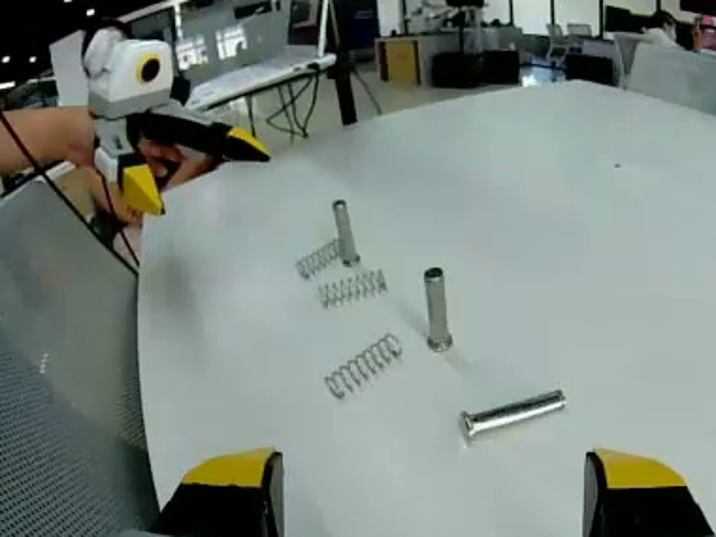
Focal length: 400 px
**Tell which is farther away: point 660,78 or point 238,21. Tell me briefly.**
Comparing how far point 660,78 and point 238,21 are from the camera, the farther is point 238,21.

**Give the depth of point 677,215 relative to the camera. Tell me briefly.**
From the viewpoint of this photo, point 677,215 is 32.0 cm away.

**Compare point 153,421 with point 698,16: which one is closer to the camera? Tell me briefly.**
Measured from the camera, the closer of point 153,421 and point 698,16 is point 153,421.

